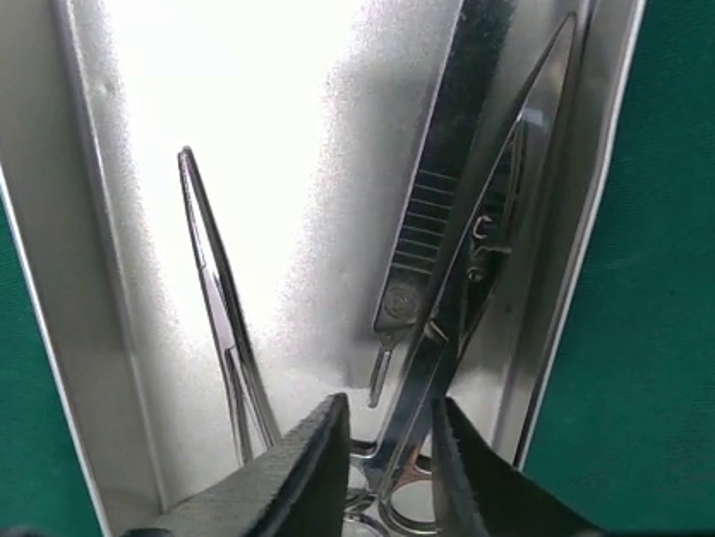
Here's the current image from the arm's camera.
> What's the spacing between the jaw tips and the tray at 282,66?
From the end effector fingertips to the tray at 282,66 it is 0.073 m.
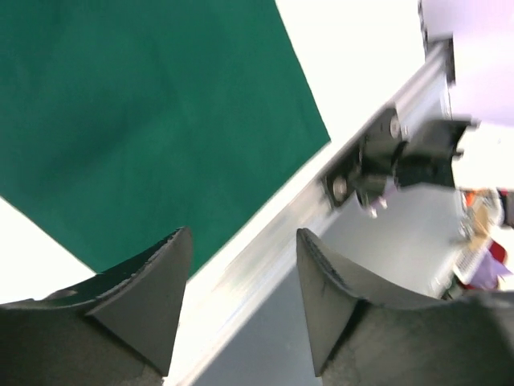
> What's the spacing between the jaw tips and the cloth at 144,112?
From the end effector fingertips to the cloth at 144,112 it is 0.189 m.
